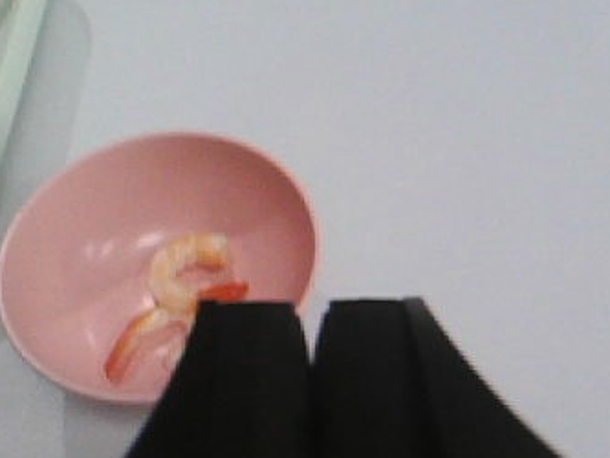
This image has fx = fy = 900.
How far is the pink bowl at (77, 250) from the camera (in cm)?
37.3
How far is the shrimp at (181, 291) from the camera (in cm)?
39.5
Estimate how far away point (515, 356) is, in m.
0.406
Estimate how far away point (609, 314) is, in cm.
41.8
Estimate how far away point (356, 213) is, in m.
0.457
